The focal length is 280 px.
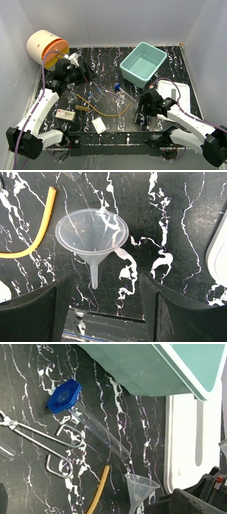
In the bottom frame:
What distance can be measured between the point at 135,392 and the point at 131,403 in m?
0.031

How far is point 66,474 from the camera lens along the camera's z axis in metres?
0.405

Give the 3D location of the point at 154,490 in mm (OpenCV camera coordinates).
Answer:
(82, 125, 556)

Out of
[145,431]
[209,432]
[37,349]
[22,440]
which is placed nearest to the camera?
[22,440]

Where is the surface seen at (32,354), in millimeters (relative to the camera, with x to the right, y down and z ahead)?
(-111, -101, 377)

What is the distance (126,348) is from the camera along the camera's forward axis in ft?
1.242

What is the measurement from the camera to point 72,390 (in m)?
0.375

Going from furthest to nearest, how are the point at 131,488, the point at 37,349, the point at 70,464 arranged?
the point at 131,488 → the point at 70,464 → the point at 37,349

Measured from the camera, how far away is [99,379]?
46.2cm

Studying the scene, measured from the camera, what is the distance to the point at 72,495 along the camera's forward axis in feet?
1.352

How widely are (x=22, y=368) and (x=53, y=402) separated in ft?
0.199

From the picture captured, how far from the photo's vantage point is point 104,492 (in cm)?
45.9

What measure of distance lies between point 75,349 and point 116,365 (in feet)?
0.222

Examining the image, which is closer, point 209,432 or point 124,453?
point 124,453

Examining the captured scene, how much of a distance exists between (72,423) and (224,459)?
520 millimetres

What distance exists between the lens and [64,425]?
0.403 metres

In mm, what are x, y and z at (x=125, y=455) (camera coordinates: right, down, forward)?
(20, 49, 496)

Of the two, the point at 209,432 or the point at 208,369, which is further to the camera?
the point at 209,432

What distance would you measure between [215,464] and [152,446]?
0.236 meters

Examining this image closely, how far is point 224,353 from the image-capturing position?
17.77 inches

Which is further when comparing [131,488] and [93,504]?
[131,488]

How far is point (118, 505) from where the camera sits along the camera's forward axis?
0.481 meters

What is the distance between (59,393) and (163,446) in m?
0.276
